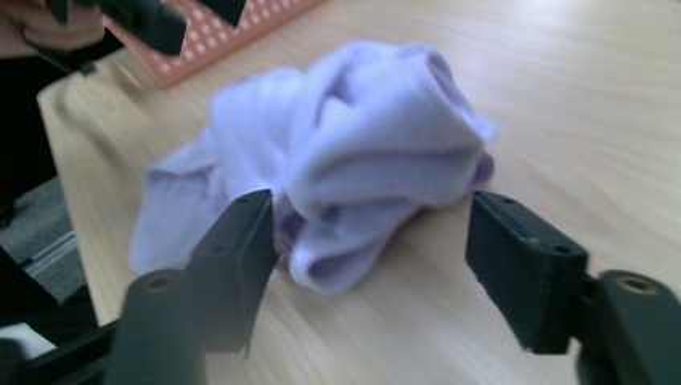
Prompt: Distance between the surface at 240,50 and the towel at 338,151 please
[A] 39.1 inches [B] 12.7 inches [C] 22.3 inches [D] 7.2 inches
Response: [B] 12.7 inches

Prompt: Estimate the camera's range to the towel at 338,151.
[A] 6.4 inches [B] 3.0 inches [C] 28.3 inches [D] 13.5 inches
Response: [A] 6.4 inches

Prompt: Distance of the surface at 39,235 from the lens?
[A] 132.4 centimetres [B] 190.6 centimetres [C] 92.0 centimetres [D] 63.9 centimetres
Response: [A] 132.4 centimetres

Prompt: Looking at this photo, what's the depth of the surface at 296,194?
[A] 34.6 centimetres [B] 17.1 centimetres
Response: [B] 17.1 centimetres

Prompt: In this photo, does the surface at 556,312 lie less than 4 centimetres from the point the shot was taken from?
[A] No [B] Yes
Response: [A] No

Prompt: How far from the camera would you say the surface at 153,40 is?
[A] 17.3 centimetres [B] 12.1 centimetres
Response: [A] 17.3 centimetres

